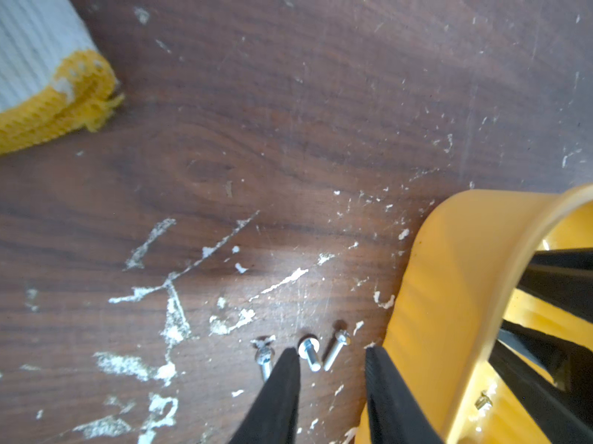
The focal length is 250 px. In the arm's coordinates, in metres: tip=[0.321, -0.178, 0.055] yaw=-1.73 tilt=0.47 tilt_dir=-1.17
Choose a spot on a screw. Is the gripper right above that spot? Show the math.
Screw: at (308, 347)
Going straight down, the gripper lands at: (298, 302)
Gap right in the image: about 0.004 m
Gap up in the image: about -0.026 m
Image right, in the arm's axes = (cos(yaw), sin(yaw)) = (cos(-1.73), sin(-1.73)) = (-0.159, -0.987)
Image up, in the arm's axes = (-sin(yaw), cos(yaw)) = (0.987, -0.159)
Move = gap right * image right + gap up * image up = 0.004 * (-0.159, -0.987) + (-0.026) * (0.987, -0.159) = (-0.026, 0.000) m
Target = tip + move = (0.321, -0.178) + (-0.026, 0.000) = (0.295, -0.178) m
Length of the move = sqrt((-0.026)^2 + 0.000^2) = 0.026 m
Lined up (within 0.02 m)? 0.026 >= 0.02, so no
